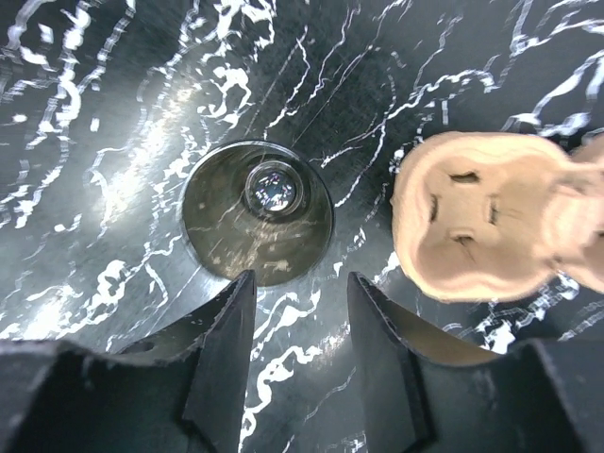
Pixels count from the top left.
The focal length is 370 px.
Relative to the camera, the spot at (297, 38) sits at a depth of 26 cm.
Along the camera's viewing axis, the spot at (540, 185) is 23 cm out.
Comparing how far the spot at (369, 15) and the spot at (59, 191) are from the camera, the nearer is the spot at (369, 15).
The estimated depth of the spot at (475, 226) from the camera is 27 cm.
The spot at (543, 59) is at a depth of 26 cm.
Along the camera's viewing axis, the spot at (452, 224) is 27 cm out.
